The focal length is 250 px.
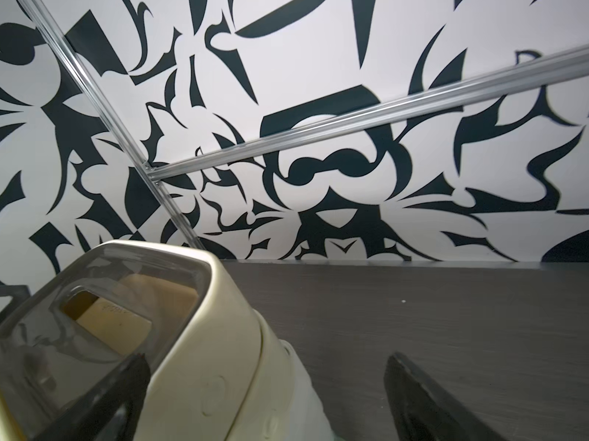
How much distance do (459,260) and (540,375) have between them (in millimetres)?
274

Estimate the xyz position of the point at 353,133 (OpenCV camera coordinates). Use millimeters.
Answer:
(128, -181, 571)

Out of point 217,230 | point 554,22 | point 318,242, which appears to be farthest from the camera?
point 217,230

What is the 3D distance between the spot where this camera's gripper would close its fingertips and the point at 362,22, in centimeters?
51.9

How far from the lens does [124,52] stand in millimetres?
572

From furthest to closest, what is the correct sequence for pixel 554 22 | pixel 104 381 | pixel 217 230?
pixel 217 230, pixel 554 22, pixel 104 381

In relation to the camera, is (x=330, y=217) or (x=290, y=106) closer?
(x=290, y=106)

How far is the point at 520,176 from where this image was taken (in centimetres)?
54.0

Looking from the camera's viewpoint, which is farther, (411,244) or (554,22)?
(411,244)

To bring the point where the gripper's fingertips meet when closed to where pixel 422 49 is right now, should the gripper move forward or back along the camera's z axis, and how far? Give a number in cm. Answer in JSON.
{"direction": "forward", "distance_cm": 34.9}

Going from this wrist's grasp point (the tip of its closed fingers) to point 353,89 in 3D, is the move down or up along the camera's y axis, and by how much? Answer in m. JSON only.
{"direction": "up", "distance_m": 0.295}

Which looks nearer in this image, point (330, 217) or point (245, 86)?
point (245, 86)

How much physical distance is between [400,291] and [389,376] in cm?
63.1

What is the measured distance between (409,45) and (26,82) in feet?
2.767

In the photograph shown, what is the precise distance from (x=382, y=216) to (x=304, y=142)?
281 millimetres

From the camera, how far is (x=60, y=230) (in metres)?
0.579

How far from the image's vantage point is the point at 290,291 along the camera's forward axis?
78.1cm

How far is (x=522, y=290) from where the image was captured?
1.930 ft

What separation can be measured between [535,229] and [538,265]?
87 mm

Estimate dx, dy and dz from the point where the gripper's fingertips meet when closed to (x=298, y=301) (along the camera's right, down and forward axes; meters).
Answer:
(0.018, 0.176, 0.648)

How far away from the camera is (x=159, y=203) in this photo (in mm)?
857

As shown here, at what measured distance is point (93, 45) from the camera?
0.578 m

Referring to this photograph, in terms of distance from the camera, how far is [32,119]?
53.9 cm

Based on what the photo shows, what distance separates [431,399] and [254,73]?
587 millimetres

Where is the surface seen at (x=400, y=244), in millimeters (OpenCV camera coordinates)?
(292, 64, 727)

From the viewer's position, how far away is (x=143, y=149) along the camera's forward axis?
75.6cm

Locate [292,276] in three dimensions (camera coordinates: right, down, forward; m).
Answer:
(-0.011, 0.175, 0.827)
